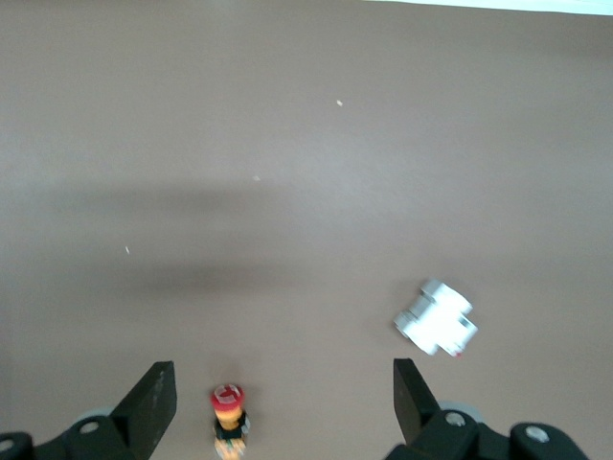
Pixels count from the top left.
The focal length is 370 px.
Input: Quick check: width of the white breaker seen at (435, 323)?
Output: About 7.2 centimetres.
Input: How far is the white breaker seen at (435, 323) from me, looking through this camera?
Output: About 42.4 centimetres.
